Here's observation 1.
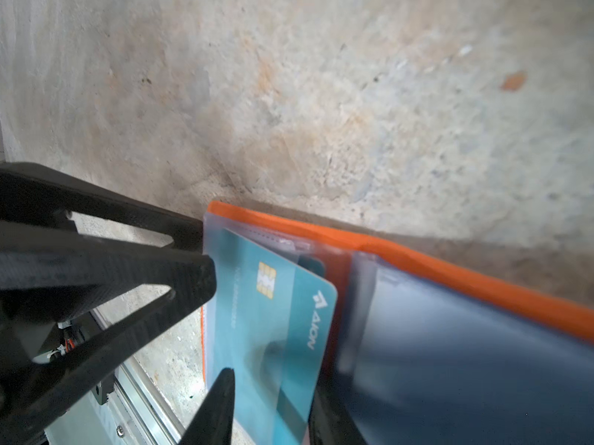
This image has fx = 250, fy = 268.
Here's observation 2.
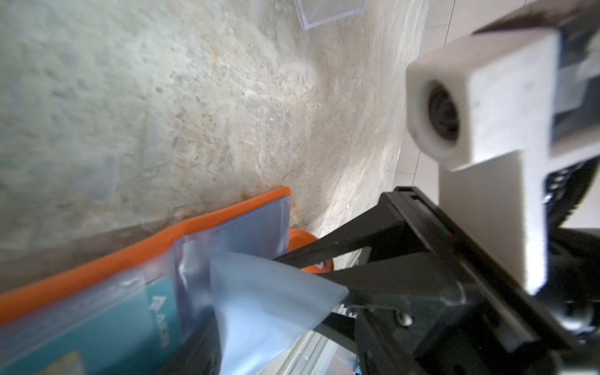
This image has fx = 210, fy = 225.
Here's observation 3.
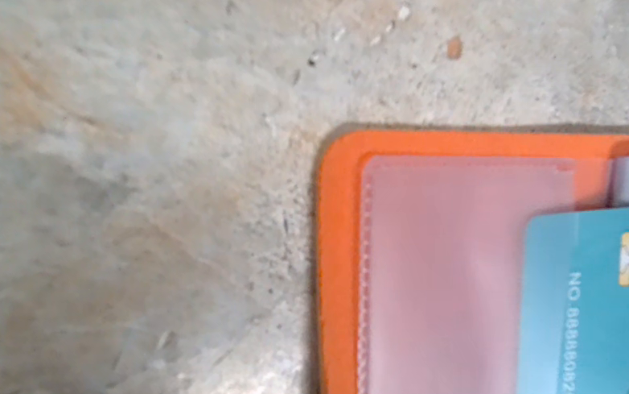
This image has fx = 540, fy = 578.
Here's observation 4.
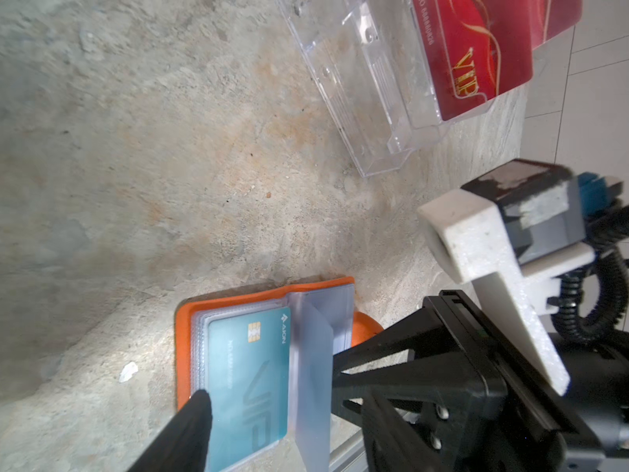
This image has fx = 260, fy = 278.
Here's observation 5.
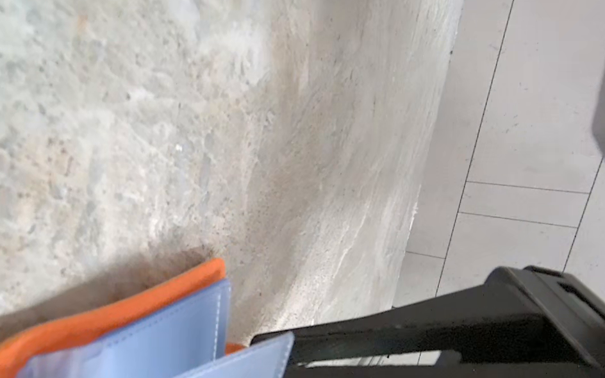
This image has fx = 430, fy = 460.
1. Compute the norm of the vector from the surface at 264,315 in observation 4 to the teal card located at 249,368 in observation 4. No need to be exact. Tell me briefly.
About 0.03 meters, straight-line.
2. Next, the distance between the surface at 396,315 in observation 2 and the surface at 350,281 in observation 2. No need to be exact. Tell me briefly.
I get 0.03 meters.
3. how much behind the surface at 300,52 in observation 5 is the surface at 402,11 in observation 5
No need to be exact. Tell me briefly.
By about 0.15 meters.
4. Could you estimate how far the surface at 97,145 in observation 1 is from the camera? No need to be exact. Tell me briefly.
It's about 0.16 meters away.
